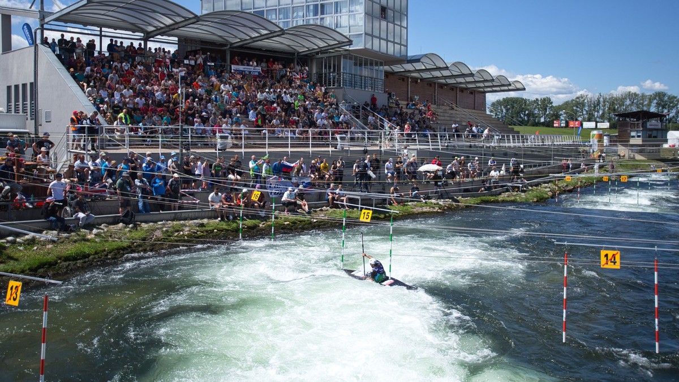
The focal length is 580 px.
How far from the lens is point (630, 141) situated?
6900cm

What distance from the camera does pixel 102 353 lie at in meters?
11.3

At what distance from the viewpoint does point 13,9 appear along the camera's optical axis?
1104 inches

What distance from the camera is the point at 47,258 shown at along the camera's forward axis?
52.7ft

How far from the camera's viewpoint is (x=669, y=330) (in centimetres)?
1327

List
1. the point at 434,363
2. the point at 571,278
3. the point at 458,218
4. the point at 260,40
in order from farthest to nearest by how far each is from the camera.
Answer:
1. the point at 260,40
2. the point at 458,218
3. the point at 571,278
4. the point at 434,363

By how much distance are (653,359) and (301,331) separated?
722 centimetres

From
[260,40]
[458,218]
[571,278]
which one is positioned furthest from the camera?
[260,40]

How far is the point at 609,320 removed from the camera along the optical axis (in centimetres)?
1381

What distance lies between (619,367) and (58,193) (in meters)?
15.8

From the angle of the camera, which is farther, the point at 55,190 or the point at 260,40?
the point at 260,40

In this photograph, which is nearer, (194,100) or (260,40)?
(194,100)

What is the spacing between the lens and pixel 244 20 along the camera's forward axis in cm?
3309

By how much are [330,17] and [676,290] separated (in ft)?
111

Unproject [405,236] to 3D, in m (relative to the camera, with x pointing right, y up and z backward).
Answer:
(2.55, -1.77, -22.31)

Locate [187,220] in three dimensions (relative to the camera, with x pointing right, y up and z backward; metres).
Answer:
(-5.52, -1.07, -20.98)

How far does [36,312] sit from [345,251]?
973 centimetres

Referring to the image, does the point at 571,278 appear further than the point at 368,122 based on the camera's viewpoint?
No

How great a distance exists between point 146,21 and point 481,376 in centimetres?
2731

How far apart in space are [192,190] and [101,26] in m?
15.4

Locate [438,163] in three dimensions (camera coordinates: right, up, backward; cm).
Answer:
(531, 146, -3106)

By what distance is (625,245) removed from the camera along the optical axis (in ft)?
70.6

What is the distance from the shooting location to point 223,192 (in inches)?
883
